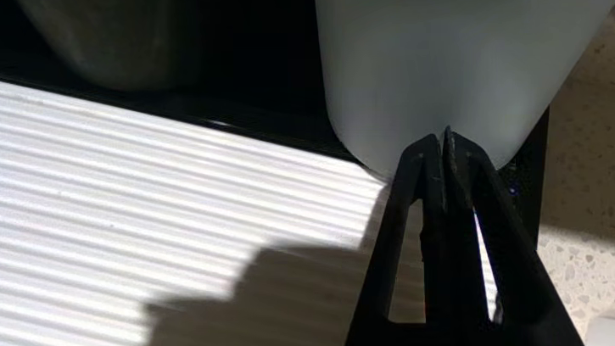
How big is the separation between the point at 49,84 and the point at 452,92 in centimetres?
11.5

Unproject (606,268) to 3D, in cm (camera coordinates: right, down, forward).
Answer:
(11.7, 3.8, 20.1)

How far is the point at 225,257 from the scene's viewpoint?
0.14m

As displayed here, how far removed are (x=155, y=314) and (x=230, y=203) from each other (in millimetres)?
32

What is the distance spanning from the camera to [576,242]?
0.21 metres

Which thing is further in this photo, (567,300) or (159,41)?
(567,300)

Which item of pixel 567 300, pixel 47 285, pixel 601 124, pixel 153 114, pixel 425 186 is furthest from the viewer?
pixel 601 124

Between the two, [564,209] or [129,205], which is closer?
[129,205]

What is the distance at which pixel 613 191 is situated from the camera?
213 mm

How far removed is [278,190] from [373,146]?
2.8 cm

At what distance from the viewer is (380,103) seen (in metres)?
0.13

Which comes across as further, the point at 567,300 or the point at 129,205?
the point at 567,300

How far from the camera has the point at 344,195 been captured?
0.15 meters

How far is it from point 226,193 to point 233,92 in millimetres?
32

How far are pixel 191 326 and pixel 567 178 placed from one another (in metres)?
0.16

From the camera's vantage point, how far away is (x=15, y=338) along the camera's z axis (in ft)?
0.44

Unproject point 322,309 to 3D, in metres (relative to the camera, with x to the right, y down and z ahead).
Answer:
(0.004, 0.033, 0.133)

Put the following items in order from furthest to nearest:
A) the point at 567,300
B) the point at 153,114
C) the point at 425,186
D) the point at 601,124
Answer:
the point at 601,124 > the point at 567,300 > the point at 153,114 > the point at 425,186

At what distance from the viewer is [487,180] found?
0.11 metres

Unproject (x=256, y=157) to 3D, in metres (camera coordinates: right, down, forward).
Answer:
(-0.013, -0.004, 0.154)

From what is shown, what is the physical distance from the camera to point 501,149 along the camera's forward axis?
0.13 m

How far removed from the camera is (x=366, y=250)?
14.0cm
